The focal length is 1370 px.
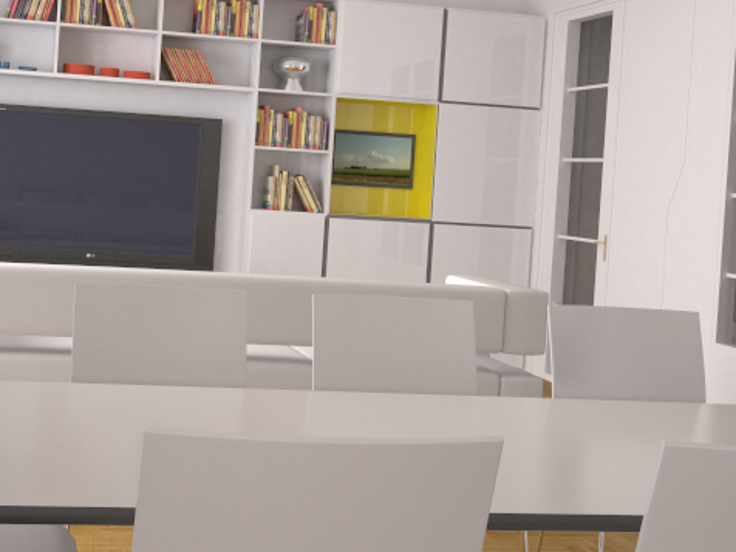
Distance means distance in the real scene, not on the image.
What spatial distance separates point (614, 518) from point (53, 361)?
127 inches

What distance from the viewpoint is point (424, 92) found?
30.8 feet

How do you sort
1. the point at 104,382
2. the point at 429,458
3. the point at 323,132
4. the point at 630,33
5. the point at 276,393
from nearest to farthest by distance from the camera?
the point at 429,458 < the point at 276,393 < the point at 104,382 < the point at 630,33 < the point at 323,132

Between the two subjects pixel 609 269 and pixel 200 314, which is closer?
pixel 200 314

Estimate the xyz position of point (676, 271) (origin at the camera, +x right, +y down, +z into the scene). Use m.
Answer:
(1.69, -0.03, 7.68)

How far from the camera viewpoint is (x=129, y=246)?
9169 millimetres

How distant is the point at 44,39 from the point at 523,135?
336cm

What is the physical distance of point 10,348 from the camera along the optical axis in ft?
17.1

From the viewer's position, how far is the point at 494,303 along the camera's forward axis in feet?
18.3

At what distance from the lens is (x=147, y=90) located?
919cm

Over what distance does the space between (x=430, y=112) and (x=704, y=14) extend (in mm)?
2535

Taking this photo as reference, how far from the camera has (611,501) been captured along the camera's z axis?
8.01ft

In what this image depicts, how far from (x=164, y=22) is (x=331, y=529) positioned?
779 centimetres

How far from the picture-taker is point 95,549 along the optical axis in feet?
14.7

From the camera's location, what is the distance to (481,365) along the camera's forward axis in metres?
5.92

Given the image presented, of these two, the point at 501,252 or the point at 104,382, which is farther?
the point at 501,252

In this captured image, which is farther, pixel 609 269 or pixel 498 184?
pixel 498 184

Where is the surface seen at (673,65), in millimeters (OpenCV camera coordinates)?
(1711, -1185, 7789)

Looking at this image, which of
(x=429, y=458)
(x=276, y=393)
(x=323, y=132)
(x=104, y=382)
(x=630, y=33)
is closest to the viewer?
(x=429, y=458)

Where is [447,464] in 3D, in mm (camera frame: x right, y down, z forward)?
(101, 243, 1800)

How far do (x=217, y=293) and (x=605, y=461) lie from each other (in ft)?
4.48

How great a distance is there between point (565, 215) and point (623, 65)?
1296 millimetres

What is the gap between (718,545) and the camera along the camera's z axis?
6.40 ft
